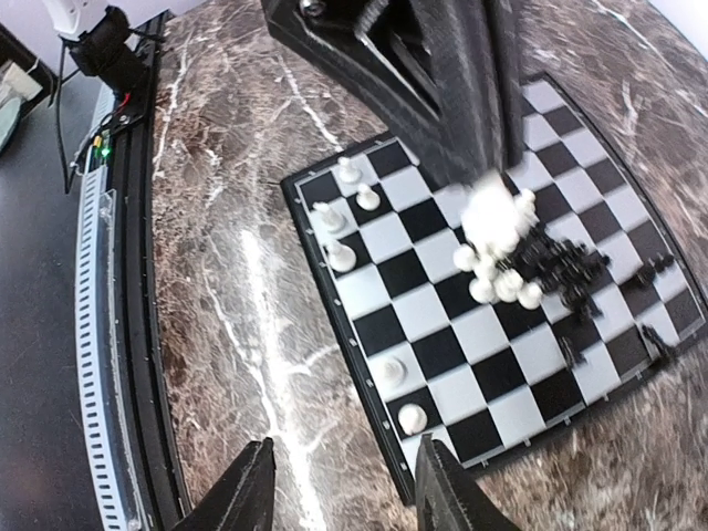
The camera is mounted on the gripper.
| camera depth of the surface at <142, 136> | 423 mm |
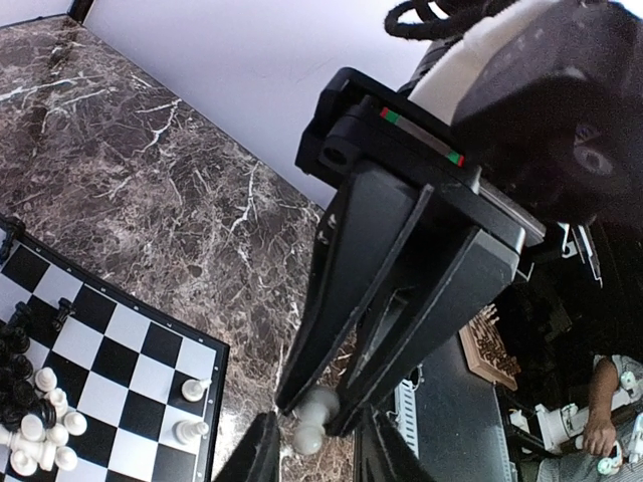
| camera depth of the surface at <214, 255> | 379 mm |
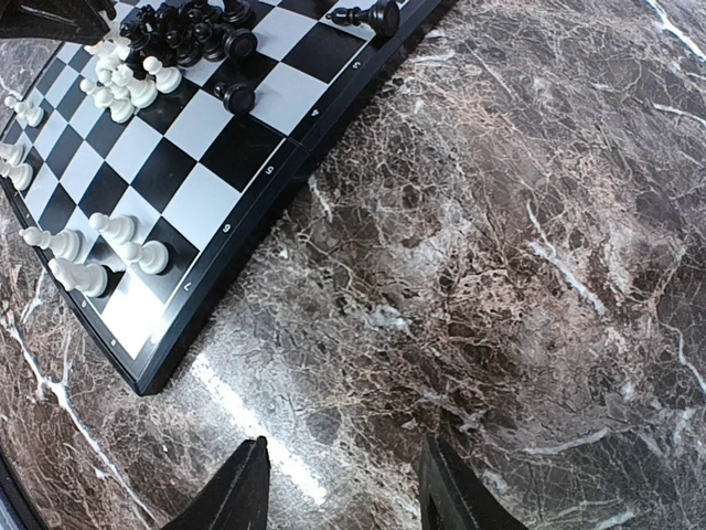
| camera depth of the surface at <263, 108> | 167 mm |
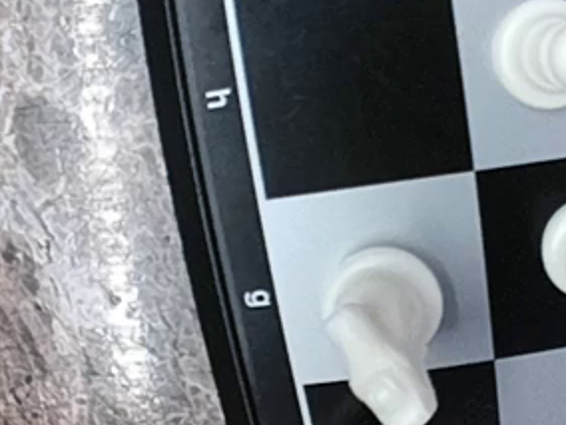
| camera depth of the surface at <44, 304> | 133 mm |
